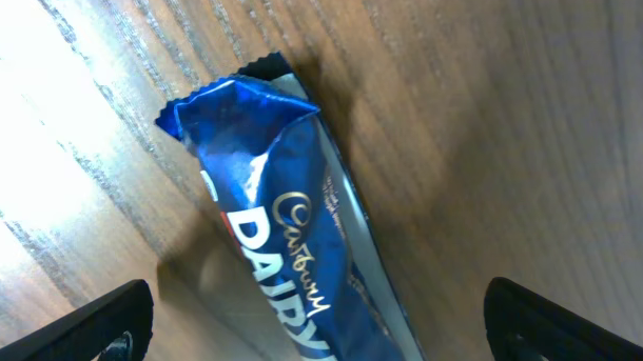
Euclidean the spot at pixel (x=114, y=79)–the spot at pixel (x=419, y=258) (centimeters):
10
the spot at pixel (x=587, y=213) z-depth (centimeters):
12
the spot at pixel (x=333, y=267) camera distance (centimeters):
8
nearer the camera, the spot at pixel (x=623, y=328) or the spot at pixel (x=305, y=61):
spot at pixel (x=305, y=61)
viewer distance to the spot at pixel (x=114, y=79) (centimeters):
8
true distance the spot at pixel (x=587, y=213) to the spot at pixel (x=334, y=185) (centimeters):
9
